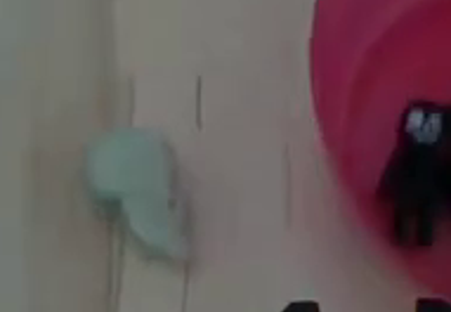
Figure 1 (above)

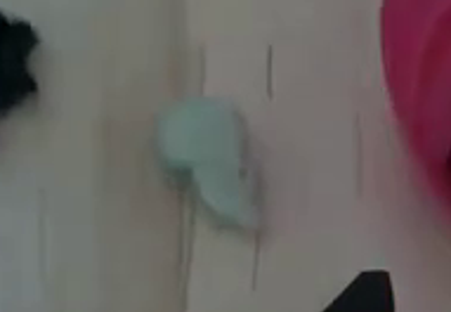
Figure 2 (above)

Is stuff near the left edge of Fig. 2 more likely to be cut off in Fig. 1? yes
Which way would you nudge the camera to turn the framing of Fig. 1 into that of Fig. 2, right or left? left
